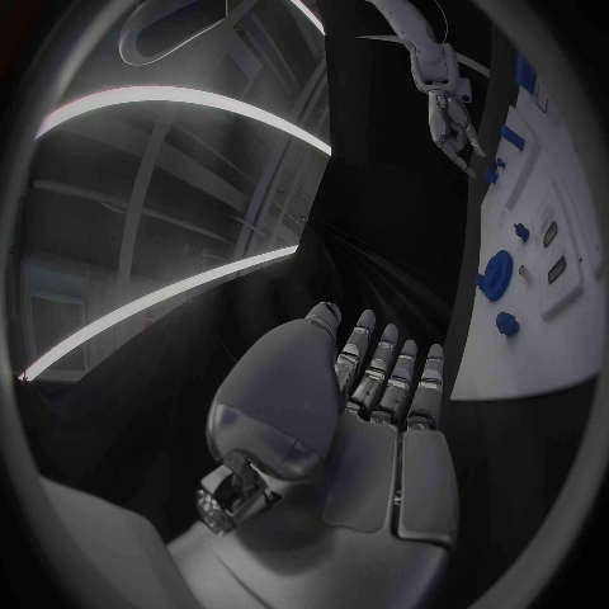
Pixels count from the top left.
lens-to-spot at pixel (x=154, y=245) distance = 1.58m
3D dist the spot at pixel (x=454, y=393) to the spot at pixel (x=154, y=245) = 2.59m
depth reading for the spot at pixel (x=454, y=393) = 0.15m
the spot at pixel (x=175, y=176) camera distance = 1.44m
